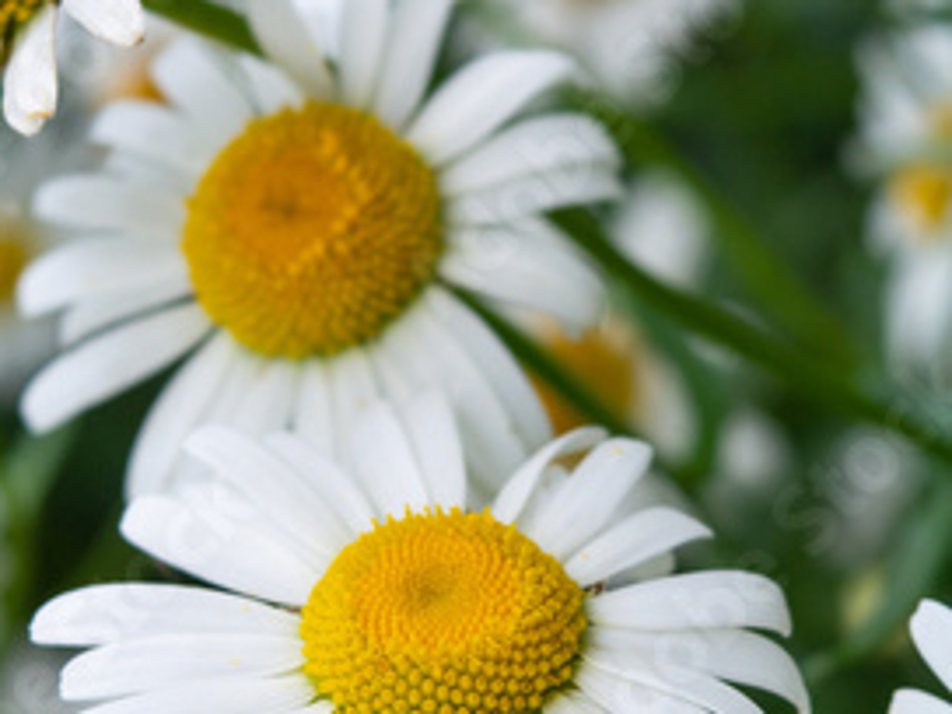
Prompt: how about the daisy flower at (425, 684), is it farther than 20 in from the camera
True or false?
Response: False

Prompt: Checking: how far is the point at (376, 64) from my camera right now? Answer in a sentence.
Response: The point at (376, 64) lies at roughly 9.8 in from the camera.

Prompt: What's the straight distance from the point at (376, 64) over to the daisy flower at (425, 684)? Answer in a sentence.
Response: Measured in 3D, the distance from the point at (376, 64) to the daisy flower at (425, 684) is 2.3 in.

Prompt: Is the point at (204, 120) more remote from the camera than the point at (666, 600)? True or false?
Response: True

